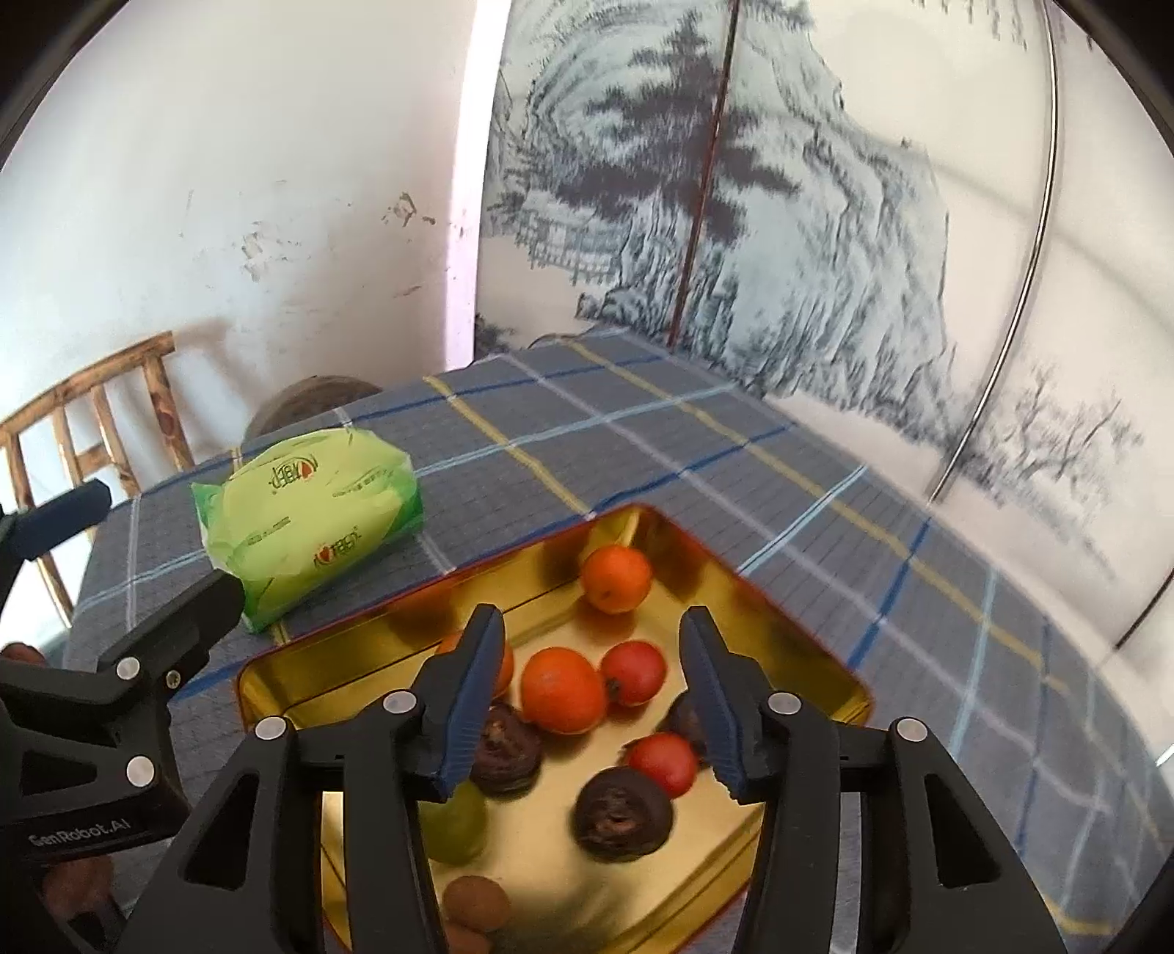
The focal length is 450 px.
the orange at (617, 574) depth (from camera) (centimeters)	23.5
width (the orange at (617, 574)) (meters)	0.038
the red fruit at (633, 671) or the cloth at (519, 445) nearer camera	red fruit
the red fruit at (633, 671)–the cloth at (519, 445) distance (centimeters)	23.5
